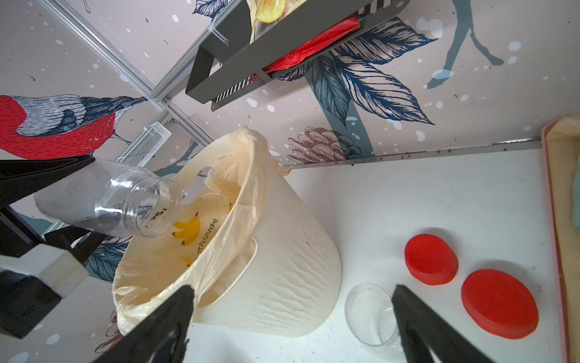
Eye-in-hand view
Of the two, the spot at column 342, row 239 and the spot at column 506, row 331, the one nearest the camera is the spot at column 506, row 331.
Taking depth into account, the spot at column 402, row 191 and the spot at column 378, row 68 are 9 in apart.
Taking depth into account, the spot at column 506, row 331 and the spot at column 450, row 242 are 5 in apart.
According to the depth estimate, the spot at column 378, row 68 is 16 in from the camera.
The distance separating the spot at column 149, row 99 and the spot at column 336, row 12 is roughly 30 in.
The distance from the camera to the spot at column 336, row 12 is 8 in.
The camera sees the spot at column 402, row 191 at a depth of 17 in.
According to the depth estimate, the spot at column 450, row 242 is 13 in from the camera.
